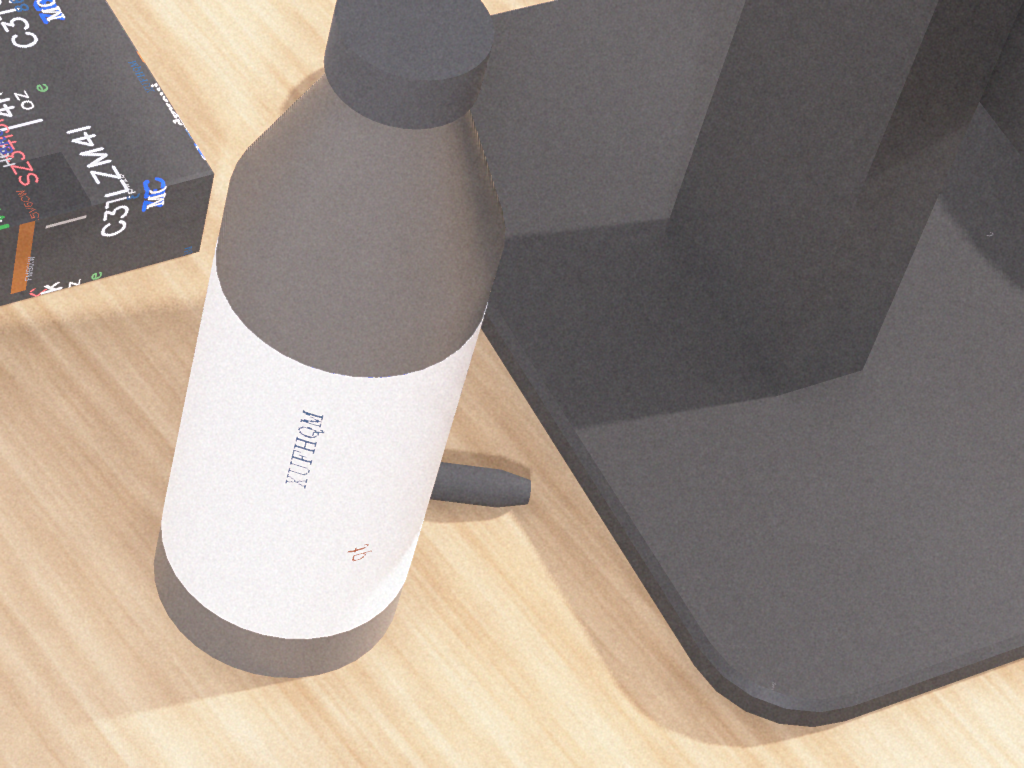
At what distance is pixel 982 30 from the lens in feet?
2.37

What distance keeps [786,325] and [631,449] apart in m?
0.05

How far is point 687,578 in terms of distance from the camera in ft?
2.50

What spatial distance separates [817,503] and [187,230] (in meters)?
0.16

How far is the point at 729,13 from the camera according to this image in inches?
34.91

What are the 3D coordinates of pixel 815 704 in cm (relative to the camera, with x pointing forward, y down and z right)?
(74.8, 7.1, 6.7)

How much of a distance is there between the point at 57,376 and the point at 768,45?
18.0 centimetres

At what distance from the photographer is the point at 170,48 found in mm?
851

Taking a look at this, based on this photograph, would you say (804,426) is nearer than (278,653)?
No

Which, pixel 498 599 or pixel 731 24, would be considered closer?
pixel 498 599

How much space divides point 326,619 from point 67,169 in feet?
0.43

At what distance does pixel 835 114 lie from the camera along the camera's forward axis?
2.462ft

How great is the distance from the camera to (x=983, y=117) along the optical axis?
2.889ft

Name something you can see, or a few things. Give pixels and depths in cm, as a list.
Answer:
- bottle (334,346): 65.1 cm

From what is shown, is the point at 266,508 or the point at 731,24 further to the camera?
the point at 731,24

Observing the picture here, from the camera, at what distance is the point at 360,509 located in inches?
27.24

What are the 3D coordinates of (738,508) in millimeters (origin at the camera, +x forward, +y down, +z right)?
(779, 29, 52)

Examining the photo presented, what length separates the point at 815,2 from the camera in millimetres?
746
